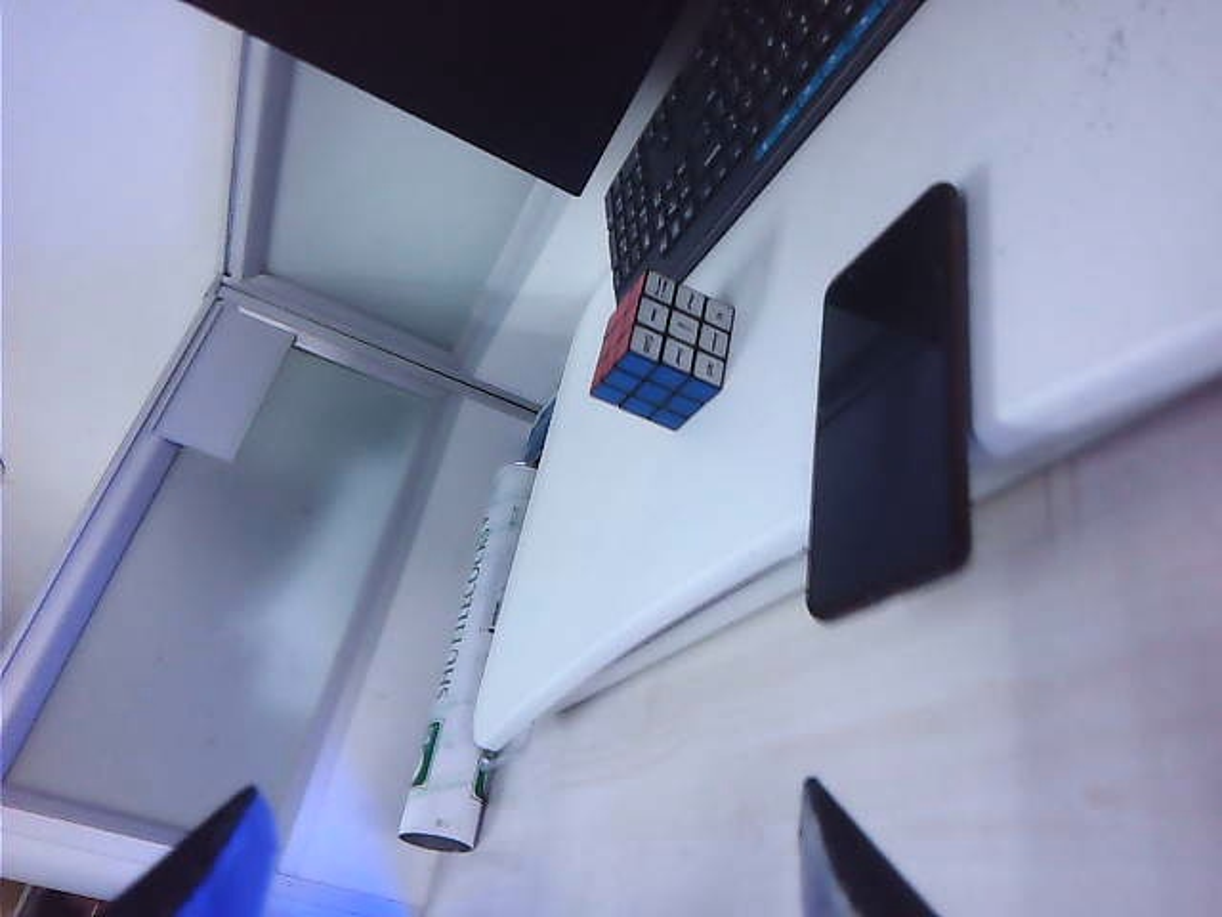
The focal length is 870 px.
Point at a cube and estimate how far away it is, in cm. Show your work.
Position in the image: (659, 371)
Edge pixels: (638, 414), (694, 290)
Size in the image = √((694 − 638)² + (414 − 290)²) = 136 px
Real size ≈ 7.7 cm
Distance = focal length × real size ÷ size in the image = 870 × 7.7 ÷ 136 = 49.3 cm
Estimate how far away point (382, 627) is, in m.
0.933
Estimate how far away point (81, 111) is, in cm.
85.4
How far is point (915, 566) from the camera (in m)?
0.251
